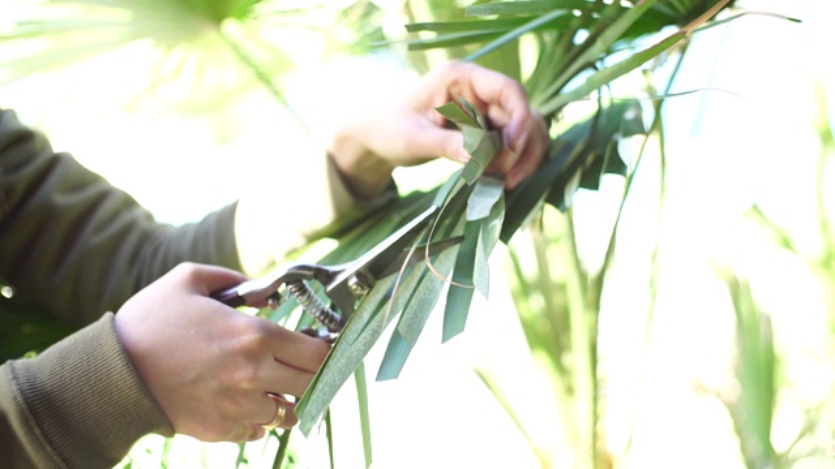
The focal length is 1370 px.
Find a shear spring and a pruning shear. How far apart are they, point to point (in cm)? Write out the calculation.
Shear spring: pixel (315, 305), depth ≈ 61.4 cm
Pruning shear: pixel (337, 279), depth ≈ 62.2 cm
Offset in the image plane ≈ 1.5 cm
Depth offset = 62.2 - 61.4 = 0.8 cm
Straight-line distance = sqrt(offset in the image plane^2 + depth offset^2) = sqrt(1.5^2 + 0.8^2) = 1.7 cm
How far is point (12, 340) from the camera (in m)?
0.775
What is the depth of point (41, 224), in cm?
83.6
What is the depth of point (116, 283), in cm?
83.4
